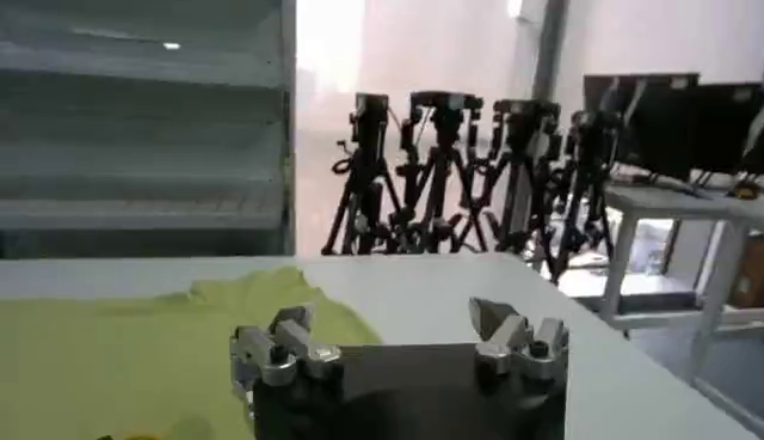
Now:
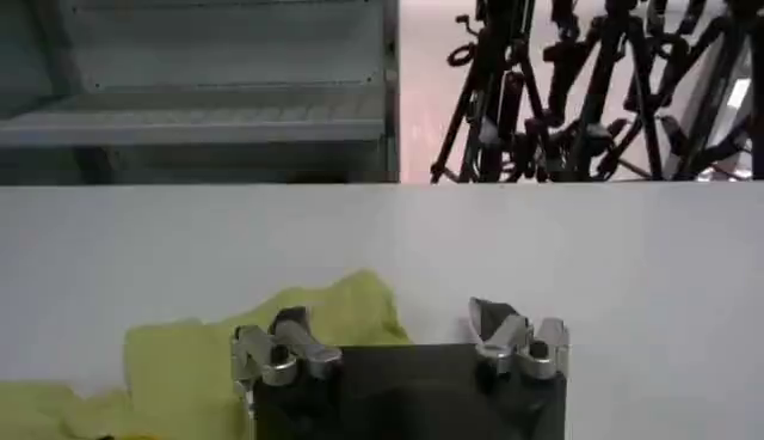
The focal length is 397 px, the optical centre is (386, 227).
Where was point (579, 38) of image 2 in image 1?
[420, 161]
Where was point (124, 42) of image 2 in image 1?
[43, 138]
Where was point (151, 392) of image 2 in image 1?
[162, 349]
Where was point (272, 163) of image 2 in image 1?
[179, 246]
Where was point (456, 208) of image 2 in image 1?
[321, 269]
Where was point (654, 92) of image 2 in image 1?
[478, 196]
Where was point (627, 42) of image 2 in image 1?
[452, 164]
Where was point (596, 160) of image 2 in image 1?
[443, 243]
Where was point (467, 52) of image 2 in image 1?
[347, 163]
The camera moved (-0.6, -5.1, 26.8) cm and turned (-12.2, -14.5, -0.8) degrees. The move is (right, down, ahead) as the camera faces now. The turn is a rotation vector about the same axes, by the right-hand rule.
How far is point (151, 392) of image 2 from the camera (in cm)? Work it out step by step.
Match in image 1: (162, 349)
Lens distortion: small
With the camera's turn undone = (162, 349) rotated by (12.2, 14.5, 0.8) degrees = (285, 251)
Disparity in y = 251 - 392 = -141 px
Pixels from centre = 251 - 227 = 24 px
Depth = (focal length * move down - pixels from centre * move ahead) / disparity = (397 * (-5.1) - 24 * 26.8) / (-141) = (-2024.7 - 643.2) / (-141) = -2667.9 / (-141) = 18.9 cm
